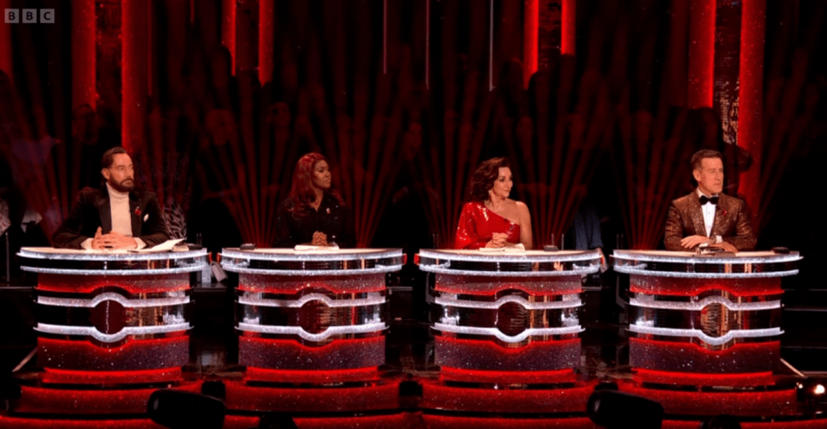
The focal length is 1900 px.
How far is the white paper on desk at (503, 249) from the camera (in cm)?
1260.9
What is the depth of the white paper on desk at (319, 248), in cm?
1247.7
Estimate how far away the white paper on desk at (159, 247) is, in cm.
1196.1
